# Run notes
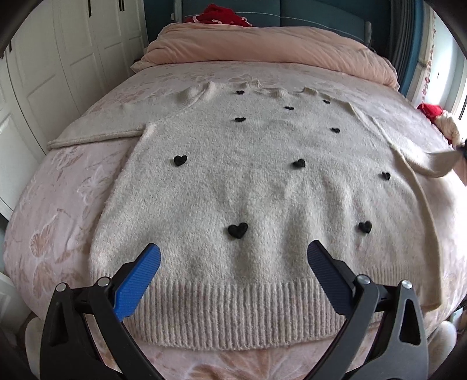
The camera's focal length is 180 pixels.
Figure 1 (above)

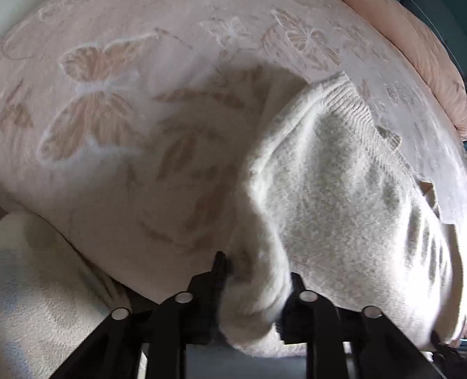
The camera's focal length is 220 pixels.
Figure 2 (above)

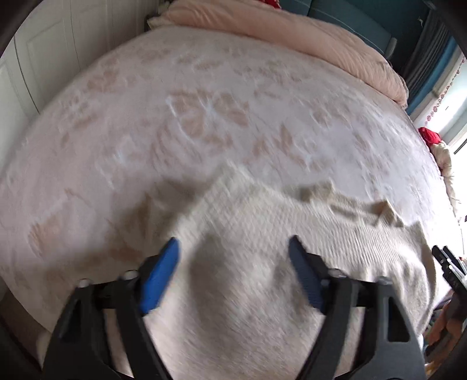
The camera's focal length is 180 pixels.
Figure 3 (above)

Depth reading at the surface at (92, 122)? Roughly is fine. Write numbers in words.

Two hundred four millimetres.

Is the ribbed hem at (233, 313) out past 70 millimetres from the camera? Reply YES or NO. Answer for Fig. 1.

YES.

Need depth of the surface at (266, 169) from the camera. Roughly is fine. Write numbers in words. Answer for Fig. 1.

Two hundred twenty-six millimetres.

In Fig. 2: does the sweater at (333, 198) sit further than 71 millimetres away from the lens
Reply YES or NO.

YES.

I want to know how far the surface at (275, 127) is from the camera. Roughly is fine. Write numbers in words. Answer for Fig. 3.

Two hundred sixty-nine millimetres.

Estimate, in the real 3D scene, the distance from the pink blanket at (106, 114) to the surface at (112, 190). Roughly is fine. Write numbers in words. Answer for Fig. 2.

Fifty-eight millimetres.

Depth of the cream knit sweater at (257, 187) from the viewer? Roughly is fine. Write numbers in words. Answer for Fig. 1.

Two hundred nine millimetres.

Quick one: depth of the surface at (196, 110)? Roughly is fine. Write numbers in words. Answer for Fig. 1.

Three hundred twenty-nine millimetres.

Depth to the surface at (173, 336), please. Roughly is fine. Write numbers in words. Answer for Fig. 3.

One hundred nine millimetres.

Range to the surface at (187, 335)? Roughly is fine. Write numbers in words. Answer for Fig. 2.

Sixty-three millimetres.

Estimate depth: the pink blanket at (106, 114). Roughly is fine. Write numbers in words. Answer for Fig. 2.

One hundred thirty millimetres.

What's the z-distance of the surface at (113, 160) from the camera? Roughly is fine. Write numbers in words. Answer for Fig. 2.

One hundred twenty-six millimetres.

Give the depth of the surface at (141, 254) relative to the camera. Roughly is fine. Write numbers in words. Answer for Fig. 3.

One hundred forty-nine millimetres.

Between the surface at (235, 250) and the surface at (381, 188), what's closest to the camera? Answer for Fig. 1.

The surface at (235, 250).

